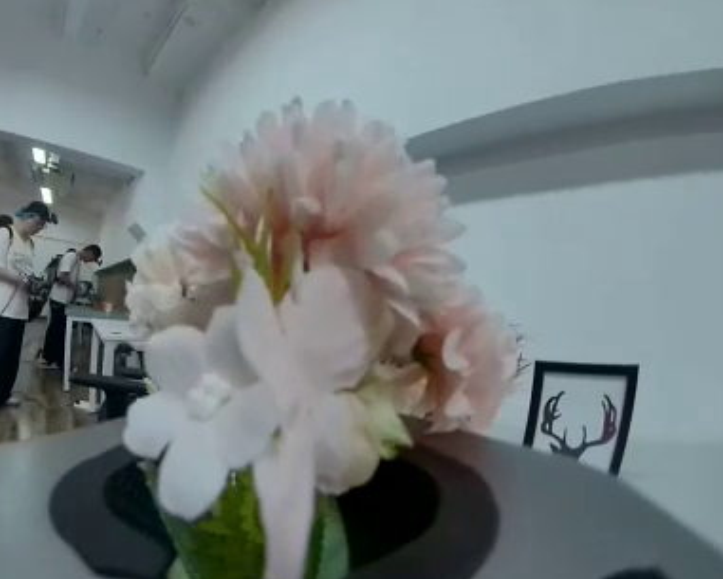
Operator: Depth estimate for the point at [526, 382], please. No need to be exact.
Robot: 42 centimeters
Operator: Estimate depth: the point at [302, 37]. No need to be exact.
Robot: 107 centimeters
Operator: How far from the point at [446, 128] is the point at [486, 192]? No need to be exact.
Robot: 21 centimeters
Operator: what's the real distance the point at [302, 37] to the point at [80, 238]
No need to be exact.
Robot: 447 centimeters
